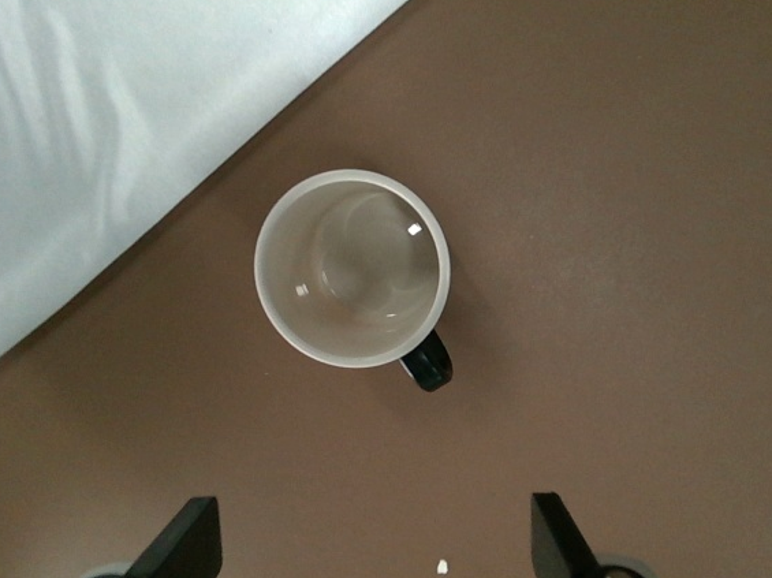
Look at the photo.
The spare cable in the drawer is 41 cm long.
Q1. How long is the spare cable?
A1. 41 cm

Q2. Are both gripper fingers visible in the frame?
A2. Yes, both are visible along the bottom edge.

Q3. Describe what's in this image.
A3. A top-down view of an empty mug with a pale interior and dark handle on a brown surface, with shiny white material at top left and two black gripper fingers at the bottom.

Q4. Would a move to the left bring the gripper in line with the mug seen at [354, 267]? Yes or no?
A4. Yes.

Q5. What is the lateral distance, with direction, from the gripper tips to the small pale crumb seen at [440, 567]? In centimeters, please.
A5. Best guess: 3.3 centimetres to the right.

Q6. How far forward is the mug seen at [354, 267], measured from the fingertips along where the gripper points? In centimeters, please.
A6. Roughly 18.4 centimetres.

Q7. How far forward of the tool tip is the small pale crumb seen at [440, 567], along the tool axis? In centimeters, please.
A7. It's 18.6 centimetres.

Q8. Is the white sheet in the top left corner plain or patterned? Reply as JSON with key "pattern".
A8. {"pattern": "plain"}

